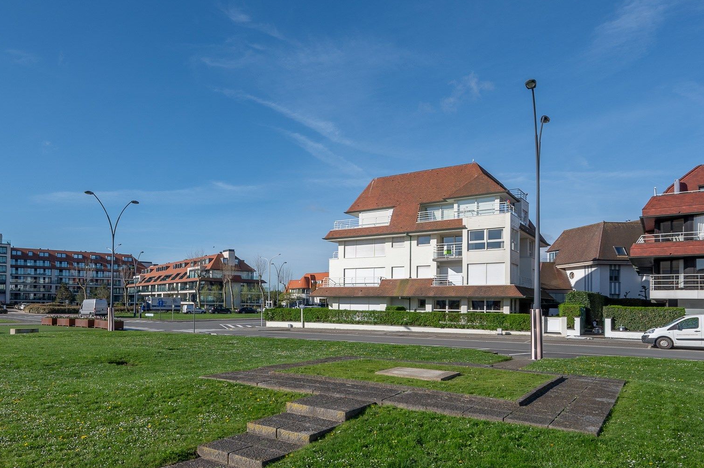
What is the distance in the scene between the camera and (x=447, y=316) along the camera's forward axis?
40.9 metres

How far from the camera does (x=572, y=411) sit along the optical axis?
8.08 metres

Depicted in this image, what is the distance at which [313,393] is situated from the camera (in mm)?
9118

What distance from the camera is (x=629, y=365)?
52.7 feet

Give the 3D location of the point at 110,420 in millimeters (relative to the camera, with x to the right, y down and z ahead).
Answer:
(-3973, 3073, 7851)

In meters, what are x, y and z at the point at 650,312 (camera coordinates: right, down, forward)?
(20.24, 5.41, 34.69)

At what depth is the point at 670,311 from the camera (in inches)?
1359

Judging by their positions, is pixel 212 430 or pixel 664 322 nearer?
pixel 212 430

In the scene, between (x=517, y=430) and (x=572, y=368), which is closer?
(x=517, y=430)

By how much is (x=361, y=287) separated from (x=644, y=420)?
42.0m

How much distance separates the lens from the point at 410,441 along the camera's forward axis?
21.6 ft

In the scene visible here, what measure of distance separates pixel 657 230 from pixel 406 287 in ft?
68.5

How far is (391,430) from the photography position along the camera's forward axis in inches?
275

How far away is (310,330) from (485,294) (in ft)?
50.5

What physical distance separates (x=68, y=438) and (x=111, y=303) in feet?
91.3

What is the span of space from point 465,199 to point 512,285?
9.35 metres

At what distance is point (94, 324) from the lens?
120ft

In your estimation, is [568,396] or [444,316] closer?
[568,396]

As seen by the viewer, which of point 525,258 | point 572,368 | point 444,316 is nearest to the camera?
point 572,368

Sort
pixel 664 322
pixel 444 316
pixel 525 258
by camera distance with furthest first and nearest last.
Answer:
pixel 525 258, pixel 444 316, pixel 664 322

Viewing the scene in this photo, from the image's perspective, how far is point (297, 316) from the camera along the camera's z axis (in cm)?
4820

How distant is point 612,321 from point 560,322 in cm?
332

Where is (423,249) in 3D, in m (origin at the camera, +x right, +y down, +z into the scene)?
(6.72, 1.56, 47.77)
